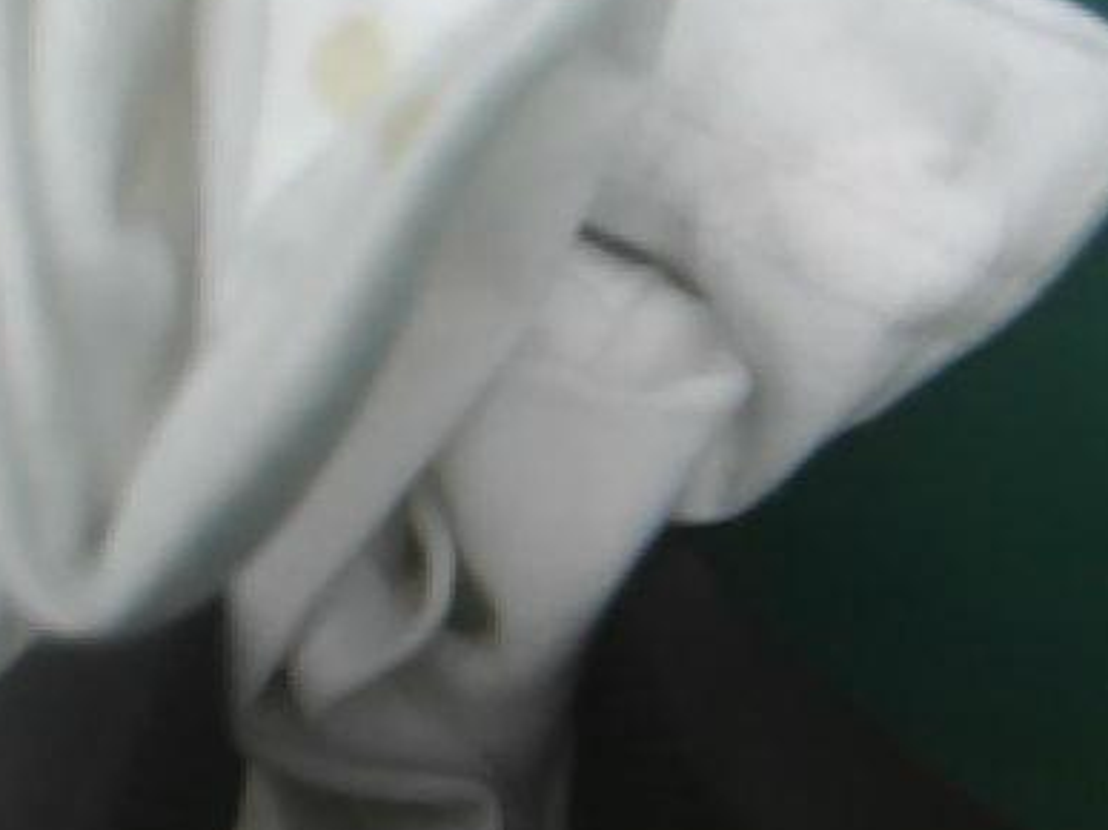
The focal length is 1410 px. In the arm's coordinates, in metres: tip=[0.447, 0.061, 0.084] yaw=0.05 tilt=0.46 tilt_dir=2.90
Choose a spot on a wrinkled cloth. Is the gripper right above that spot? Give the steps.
Wrinkled cloth: pixel (645, 161)
Spot straight below the gripper: (408, 582)
Gap right in the image ≈ 0.022 m
Gap up in the image ≈ 0.041 m
Image right, in the arm's axes = (cos(yaw), sin(yaw)) = (cos(0.05), sin(0.05)) = (0.999, 0.050)
Image up, in the arm's axes = (-sin(yaw), cos(yaw)) = (-0.050, 0.999)
Move = gap right × image right + gap up × image up = 0.022 × (0.999, 0.050) + 0.041 × (-0.050, 0.999) = (0.020, 0.042) m
New position = tip + move = (0.447, 0.061) + (0.020, 0.042) = (0.467, 0.103) m
Length of the move = √(0.020² + 0.042²) = 0.047 m
Lined up (within 0.02 m)? 0.047 ≥ 0.02, so no
